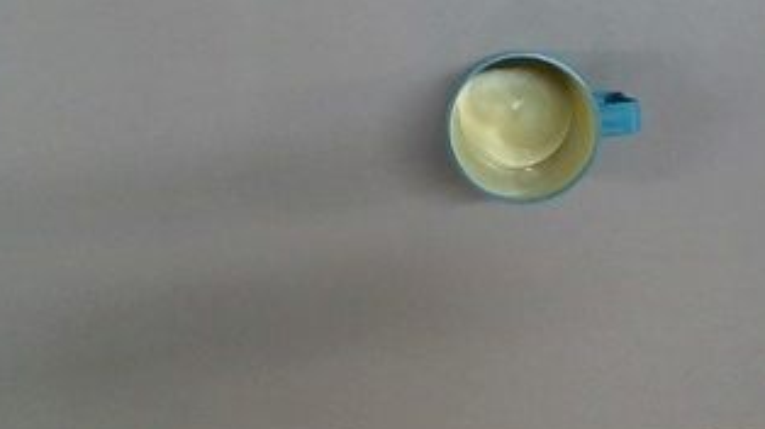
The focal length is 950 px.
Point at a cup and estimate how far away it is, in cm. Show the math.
Position in the image: (529, 123)
Opposite edges: (456, 91), (591, 163)
Apparent size = √((591 - 456)² + (163 - 91)²) = 153 px
True size ≈ 9.7 cm
Depth = focal length × true size / apparent size = 950 × 9.7 / 153 = 60.2 cm
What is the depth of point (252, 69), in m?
0.59
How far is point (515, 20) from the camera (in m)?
0.59
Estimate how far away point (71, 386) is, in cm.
61.0
